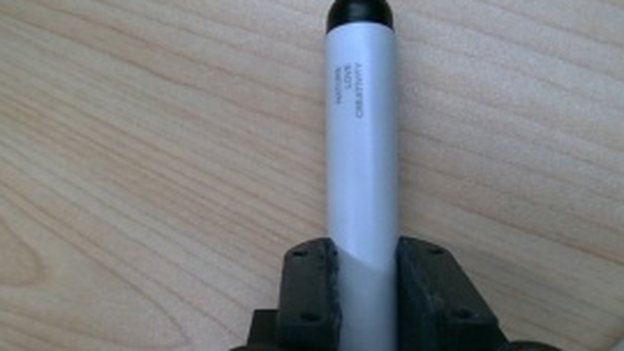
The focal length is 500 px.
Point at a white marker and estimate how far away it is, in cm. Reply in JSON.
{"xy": [359, 42], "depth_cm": 8.6}
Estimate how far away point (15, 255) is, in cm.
12.2
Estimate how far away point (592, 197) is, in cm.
10.9
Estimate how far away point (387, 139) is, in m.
0.09
